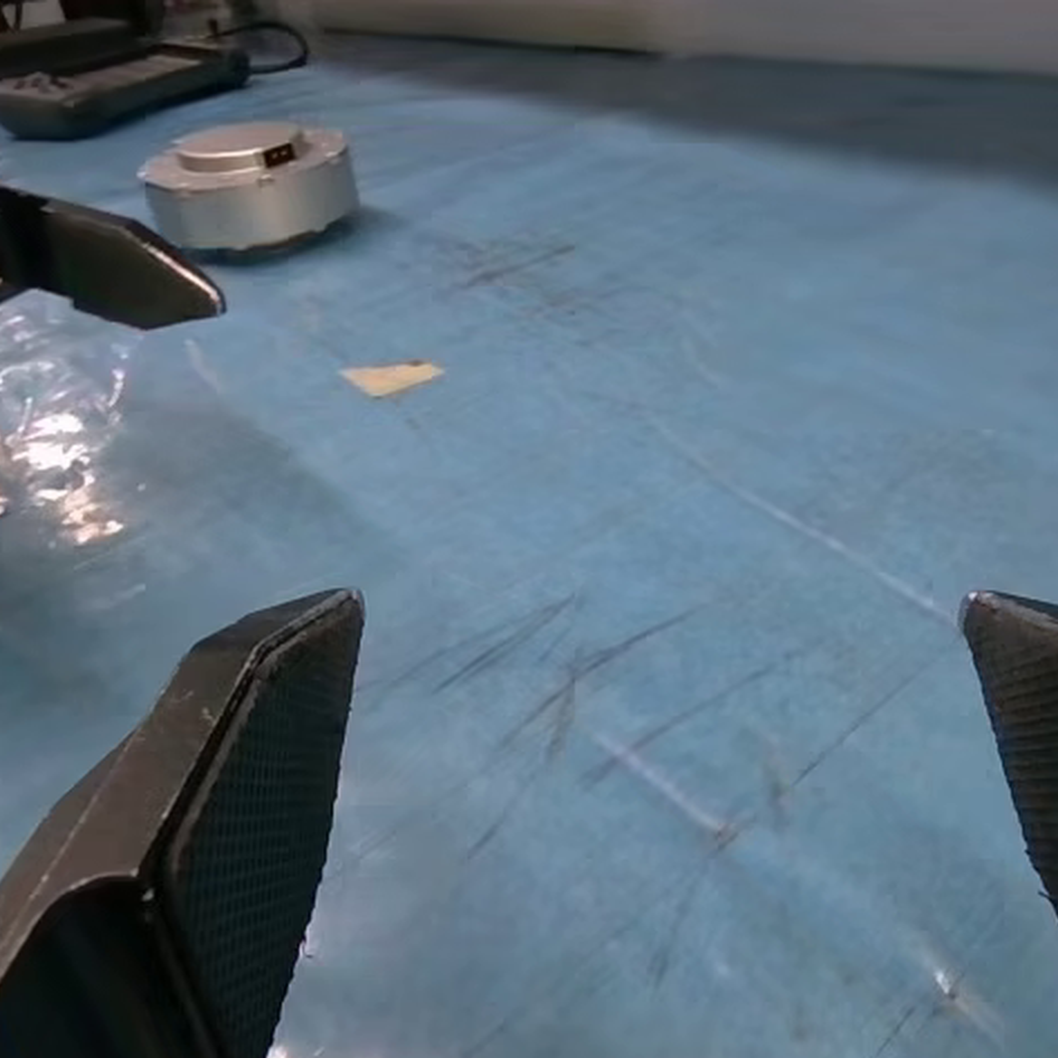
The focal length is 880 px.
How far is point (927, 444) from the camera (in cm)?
22.6
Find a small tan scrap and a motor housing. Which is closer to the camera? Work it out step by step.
Small tan scrap: at (392, 376), depth ≈ 27.8 cm
Motor housing: at (249, 184), depth ≈ 35.8 cm
Comparison: 27.8 < 35.8
Closer to the camera: small tan scrap
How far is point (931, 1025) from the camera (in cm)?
12.1
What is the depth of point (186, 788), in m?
0.063
